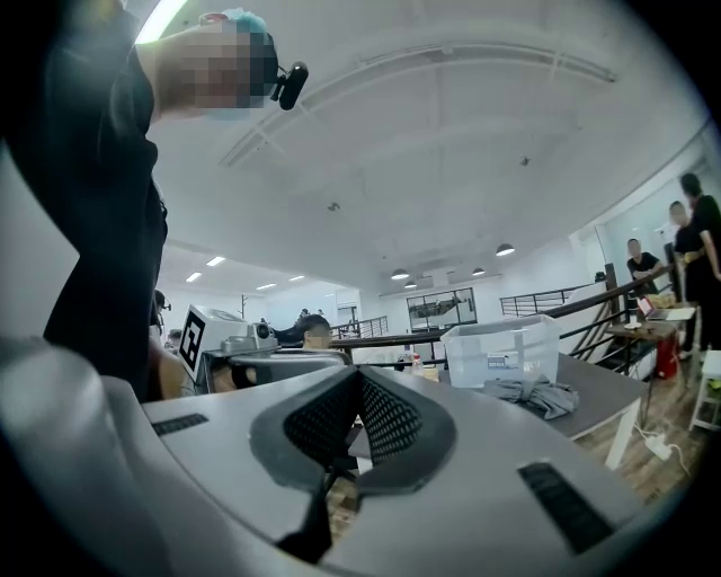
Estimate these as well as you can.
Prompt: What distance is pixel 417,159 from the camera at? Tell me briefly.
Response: Looks like 2.38 m.

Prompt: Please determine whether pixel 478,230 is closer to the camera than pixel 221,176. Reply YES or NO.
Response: NO

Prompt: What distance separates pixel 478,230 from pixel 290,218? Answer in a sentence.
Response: It comes to 5.57 m.

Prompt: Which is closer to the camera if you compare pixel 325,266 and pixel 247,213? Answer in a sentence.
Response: Pixel 247,213 sits closer.

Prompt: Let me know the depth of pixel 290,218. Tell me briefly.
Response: 3.02 m or so.

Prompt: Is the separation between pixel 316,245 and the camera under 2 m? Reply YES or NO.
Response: NO

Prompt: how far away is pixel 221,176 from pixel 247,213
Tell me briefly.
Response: Roughly 0.69 m.

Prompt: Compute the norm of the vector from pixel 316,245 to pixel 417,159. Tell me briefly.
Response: About 2.69 m.

